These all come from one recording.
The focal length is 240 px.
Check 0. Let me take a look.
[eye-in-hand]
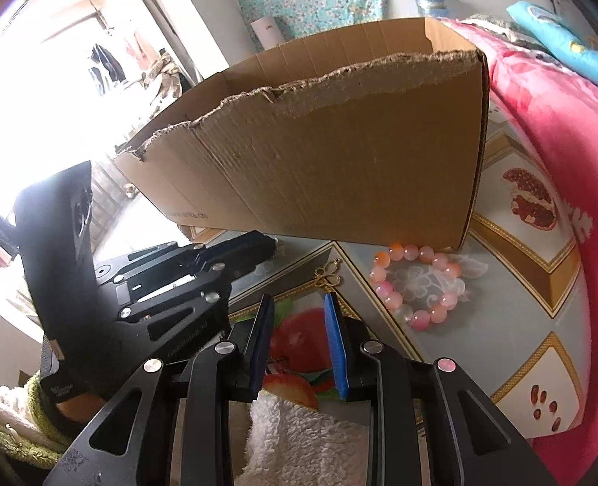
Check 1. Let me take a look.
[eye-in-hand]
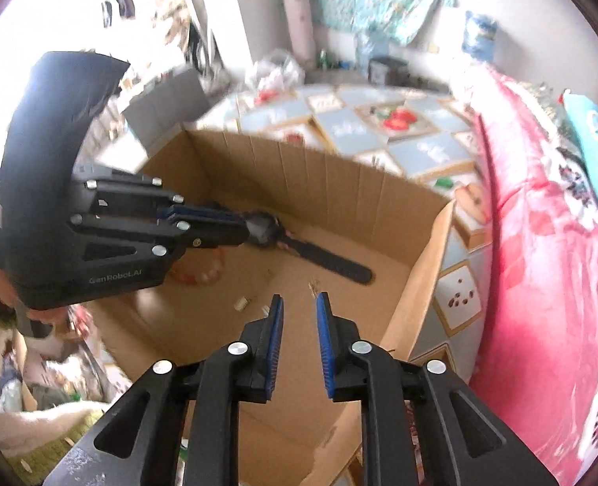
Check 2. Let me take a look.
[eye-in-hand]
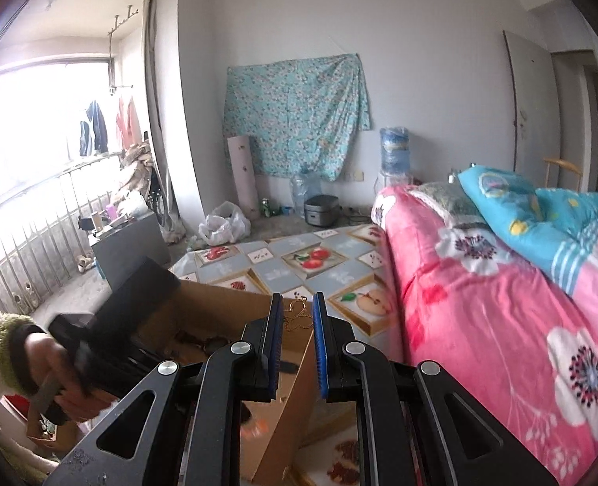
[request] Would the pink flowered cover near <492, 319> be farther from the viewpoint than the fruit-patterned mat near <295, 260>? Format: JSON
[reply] {"answer": false}
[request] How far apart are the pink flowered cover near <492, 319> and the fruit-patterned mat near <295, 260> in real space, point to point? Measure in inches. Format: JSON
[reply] {"answer_in": 18}
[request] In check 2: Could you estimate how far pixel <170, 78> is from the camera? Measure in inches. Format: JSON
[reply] {"answer_in": 55}
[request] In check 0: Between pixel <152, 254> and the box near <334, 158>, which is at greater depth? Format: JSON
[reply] {"answer": "pixel <152, 254>"}
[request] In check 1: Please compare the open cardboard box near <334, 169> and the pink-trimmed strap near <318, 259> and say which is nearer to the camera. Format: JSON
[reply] {"answer": "open cardboard box"}
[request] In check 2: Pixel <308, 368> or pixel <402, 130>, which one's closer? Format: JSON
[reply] {"answer": "pixel <308, 368>"}
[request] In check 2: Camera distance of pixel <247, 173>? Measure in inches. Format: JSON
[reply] {"answer_in": 82}
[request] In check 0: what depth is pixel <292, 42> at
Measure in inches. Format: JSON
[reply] {"answer_in": 9}
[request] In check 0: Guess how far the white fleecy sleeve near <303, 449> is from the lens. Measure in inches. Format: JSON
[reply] {"answer_in": 4}
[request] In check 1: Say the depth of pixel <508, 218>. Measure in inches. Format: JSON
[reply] {"answer_in": 10}
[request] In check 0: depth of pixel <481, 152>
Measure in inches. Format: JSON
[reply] {"answer_in": 3}
